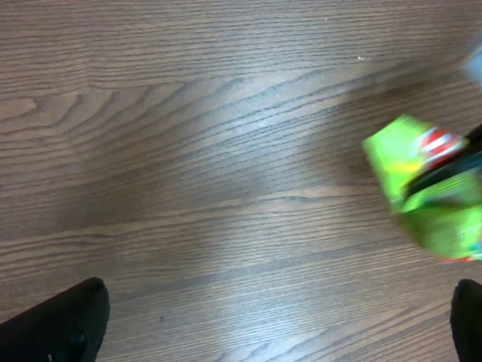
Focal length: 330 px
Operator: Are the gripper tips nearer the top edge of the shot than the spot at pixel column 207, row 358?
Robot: Yes.
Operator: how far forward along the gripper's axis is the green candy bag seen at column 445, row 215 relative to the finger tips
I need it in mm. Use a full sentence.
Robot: Counting only the direction the gripper points, the green candy bag seen at column 445, row 215 is ahead of the jaw tips by 138 millimeters.
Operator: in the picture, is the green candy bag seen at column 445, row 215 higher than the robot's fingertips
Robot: Yes.
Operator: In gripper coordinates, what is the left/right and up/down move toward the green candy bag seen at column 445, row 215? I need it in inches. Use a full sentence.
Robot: Move the gripper 5.0 inches to the right and 2.3 inches down.
